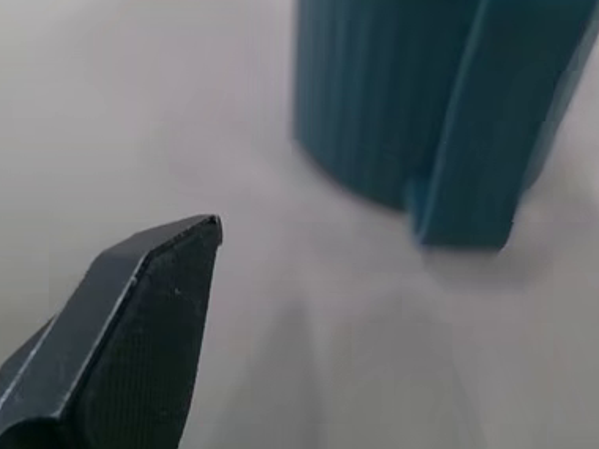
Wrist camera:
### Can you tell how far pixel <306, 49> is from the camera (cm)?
15.2

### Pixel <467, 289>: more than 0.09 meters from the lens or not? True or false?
True

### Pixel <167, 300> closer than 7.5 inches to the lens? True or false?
True

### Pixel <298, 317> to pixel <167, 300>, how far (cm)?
5.3

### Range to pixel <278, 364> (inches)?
4.8

